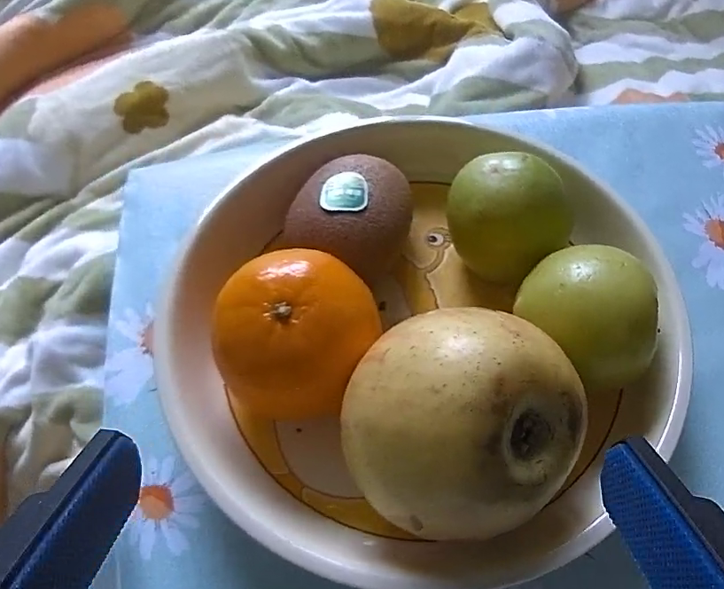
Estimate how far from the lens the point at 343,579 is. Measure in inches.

Roughly 5.5in.

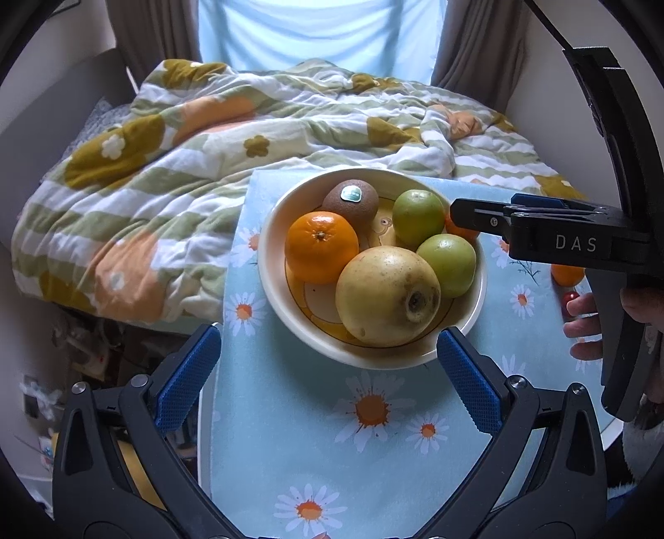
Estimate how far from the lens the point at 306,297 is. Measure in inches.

Roughly 8.2in.

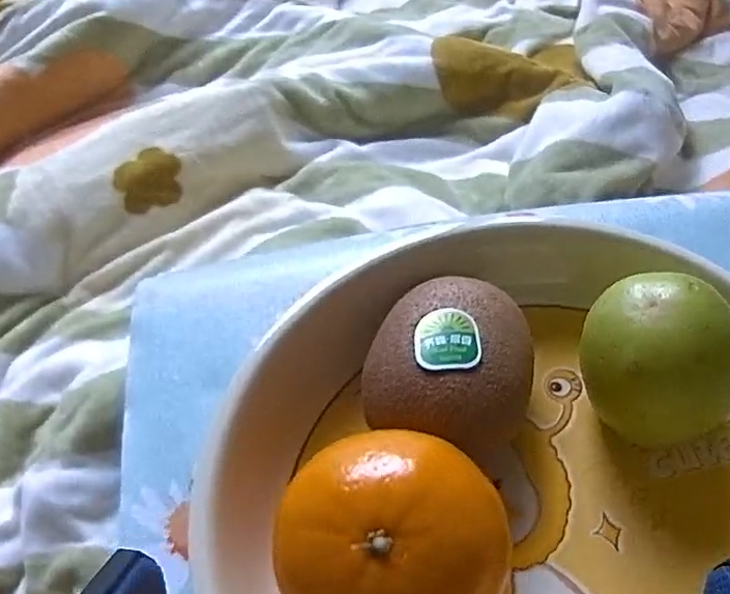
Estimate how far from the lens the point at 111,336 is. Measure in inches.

Roughly 19.3in.

